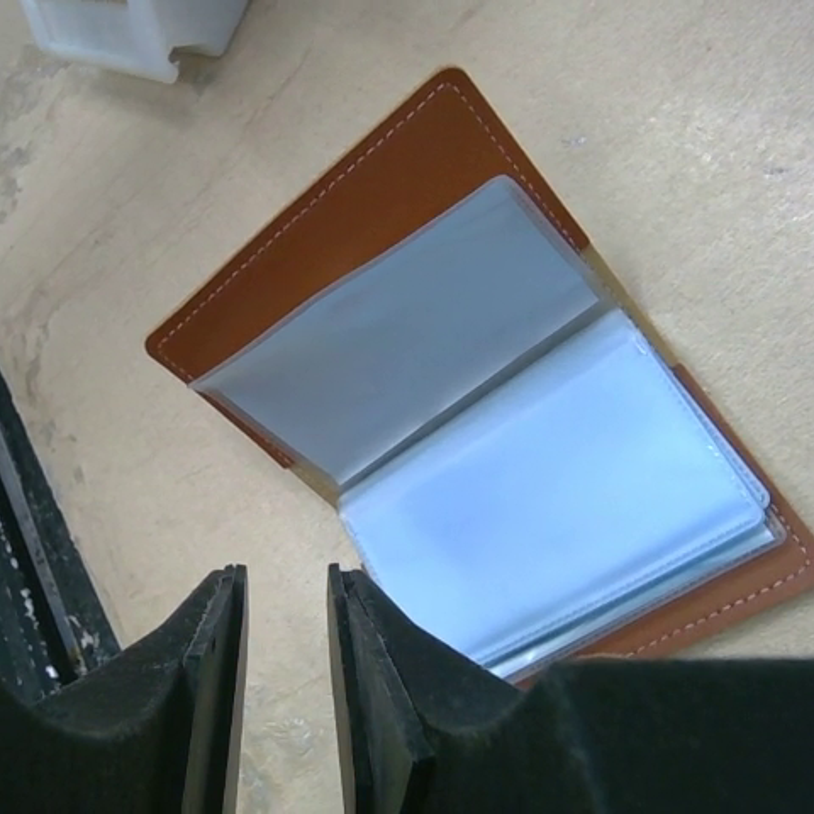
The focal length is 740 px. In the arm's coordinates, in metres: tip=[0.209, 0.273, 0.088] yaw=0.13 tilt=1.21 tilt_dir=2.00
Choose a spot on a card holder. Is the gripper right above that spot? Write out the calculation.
Card holder: pixel (380, 189)
Where the gripper would land: (443, 572)
Offset right in the image: about 0.016 m, ignoring height (the point only appears left of the landing spot because of the viewpoint)
Offset up in the image: about 0.085 m
Image right, in the arm's axes = (cos(yaw), sin(yaw)) = (cos(0.13), sin(0.13)) = (0.992, 0.130)
Image up, in the arm's axes = (-sin(yaw), cos(yaw)) = (-0.130, 0.992)
Move = offset right * image right + offset up * image up = 0.016 * (0.992, 0.130) + 0.085 * (-0.130, 0.992) = (0.005, 0.086) m
Target = tip + move = (0.209, 0.273) + (0.005, 0.086) = (0.214, 0.359) m
Distance to move = sqrt(0.005^2 + 0.086^2) = 0.086 m
Lined up (within 0.02 m)? 0.086 >= 0.02, so no
